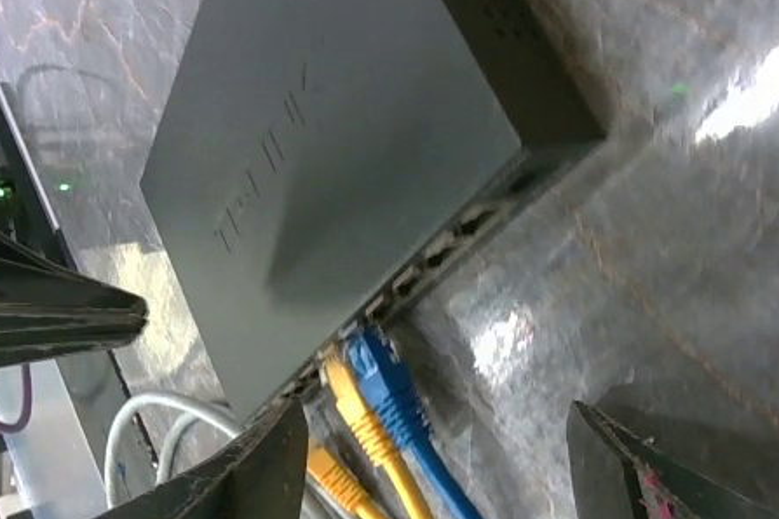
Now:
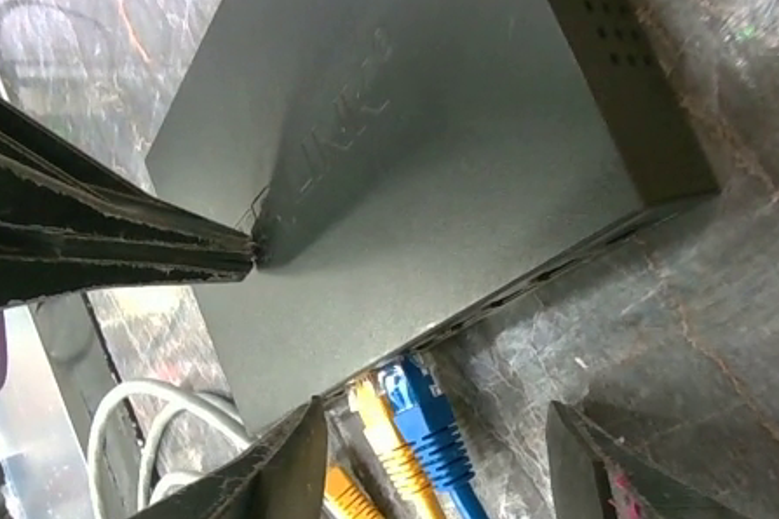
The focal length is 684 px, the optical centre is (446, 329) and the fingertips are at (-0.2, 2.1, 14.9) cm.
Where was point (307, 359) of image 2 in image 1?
[284, 338]
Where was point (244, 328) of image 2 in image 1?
[224, 315]
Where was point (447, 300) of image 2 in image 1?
[387, 262]
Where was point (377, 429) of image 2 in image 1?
[347, 400]
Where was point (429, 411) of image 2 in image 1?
[388, 375]
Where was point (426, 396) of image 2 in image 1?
[385, 361]
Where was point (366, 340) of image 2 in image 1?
[327, 310]
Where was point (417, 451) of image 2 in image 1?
[381, 415]
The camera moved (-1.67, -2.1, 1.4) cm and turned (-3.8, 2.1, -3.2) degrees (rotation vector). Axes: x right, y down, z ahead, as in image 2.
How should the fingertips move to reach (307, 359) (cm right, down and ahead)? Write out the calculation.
Same point in image 1: (284, 338)
Lens distortion: small
With the camera's turn undone = (284, 338) rotated by (3.8, -2.1, 3.2) degrees = (258, 283)
Disparity in y = 283 - 359 = -76 px
Pixels from centre = 283 - 329 = -46 px
Depth = (focal length · move down - pixels from centre · move ahead) / disparity = (684 · (-2.1) - (-46) · 1.4) / (-76) = (-1436.4 - (-64.4)) / (-76) = -1372 / (-76) = 18.1 cm
Right of the camera = (x - centre x) · depth / focal length = (307 - 446) · 18.1 / 684 = -3.7 cm
Down from the camera = (y - centre y) · depth / focal length = (359 - 329) · 18.1 / 684 = 0.8 cm
From the fingertips = (right, down, depth) - fingertips = (-3.7, 0.8, 18.1) - (-0.2, 2.1, 14.9) = (-3.5, -1.3, 3.2) cm
Would closing now pinch that exact spot? no
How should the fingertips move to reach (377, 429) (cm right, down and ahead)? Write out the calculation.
Same point in image 1: (347, 400)
Lens distortion: small
With the camera's turn undone = (347, 400) rotated by (3.8, -2.1, 3.2) degrees = (319, 348)
Disparity in y = 348 - 429 = -81 px
Pixels from centre = 348 - 329 = 19 px
Depth = (focal length · move down - pixels from centre · move ahead) / disparity = (684 · (-2.1) - 19 · 1.4) / (-81) = (-1436.4 - 26.6) / (-81) = -1463 / (-81) = 18.1 cm
Right of the camera = (x - centre x) · depth / focal length = (377 - 446) · 18.1 / 684 = -1.8 cm
Down from the camera = (y - centre y) · depth / focal length = (429 - 329) · 18.1 / 684 = 2.6 cm
From the fingertips = (right, down, depth) - fingertips = (-1.8, 2.6, 18.1) - (-0.2, 2.1, 14.9) = (-1.6, 0.5, 3.2) cm
Would closing now pinch that exact spot? no
